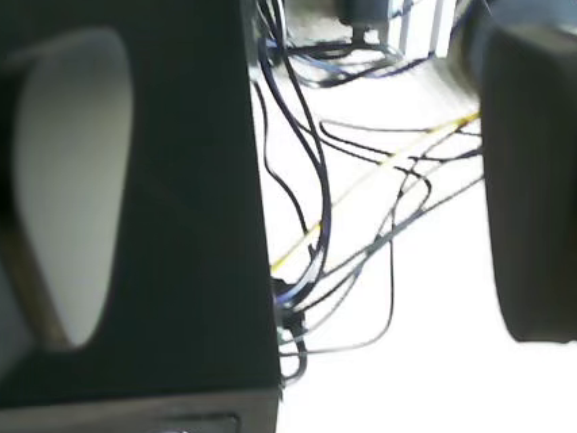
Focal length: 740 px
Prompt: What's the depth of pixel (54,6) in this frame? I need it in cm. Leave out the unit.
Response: 40.4

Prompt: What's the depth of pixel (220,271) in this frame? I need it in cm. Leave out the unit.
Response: 29.4

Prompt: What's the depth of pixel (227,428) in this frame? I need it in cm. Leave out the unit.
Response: 28.1

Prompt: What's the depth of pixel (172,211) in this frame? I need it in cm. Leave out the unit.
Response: 31.1

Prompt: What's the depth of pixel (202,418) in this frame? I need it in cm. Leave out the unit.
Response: 27.3

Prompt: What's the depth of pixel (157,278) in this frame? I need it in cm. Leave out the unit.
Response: 28.8

